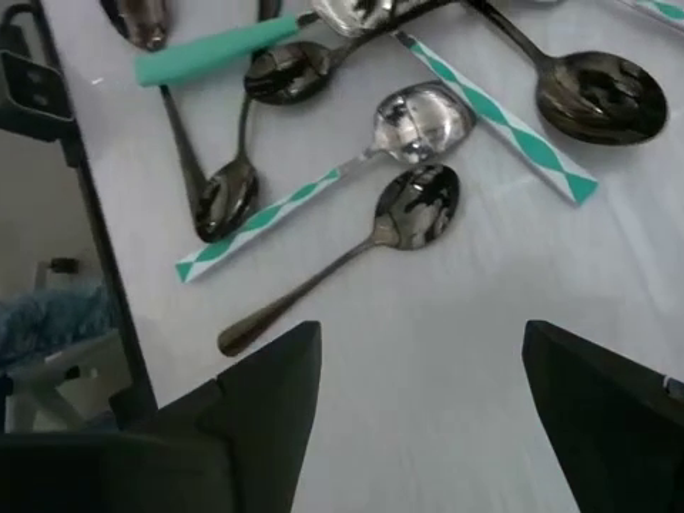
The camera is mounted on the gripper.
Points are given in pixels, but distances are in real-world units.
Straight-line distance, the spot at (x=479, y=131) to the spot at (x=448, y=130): 17 millimeters.
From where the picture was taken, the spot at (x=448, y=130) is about 239 millimeters away.
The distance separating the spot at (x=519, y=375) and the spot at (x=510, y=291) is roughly 43 millimeters.
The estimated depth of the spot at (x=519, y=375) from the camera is 228 millimeters.
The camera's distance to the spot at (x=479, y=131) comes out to 239 millimeters.
